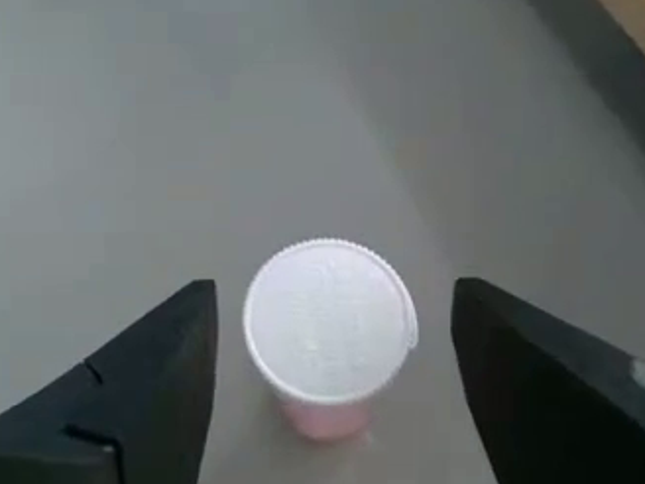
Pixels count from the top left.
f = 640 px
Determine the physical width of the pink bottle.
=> 1.0 inches
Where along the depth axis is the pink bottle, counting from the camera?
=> 3.8 inches
